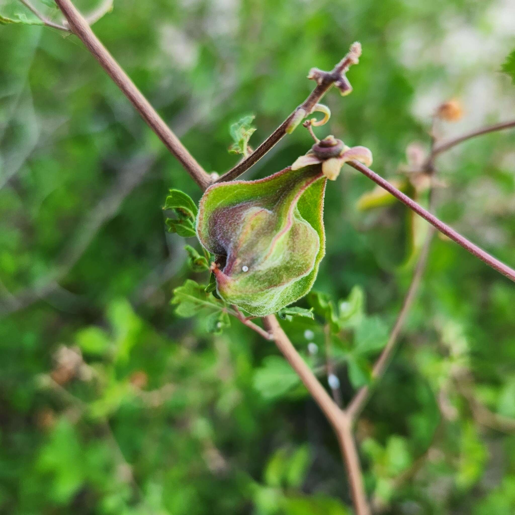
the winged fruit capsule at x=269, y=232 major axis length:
1.1 inches
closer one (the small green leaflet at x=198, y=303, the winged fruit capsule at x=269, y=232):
the winged fruit capsule
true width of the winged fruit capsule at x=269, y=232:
0.8 inches
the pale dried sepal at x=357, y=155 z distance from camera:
3.6 inches
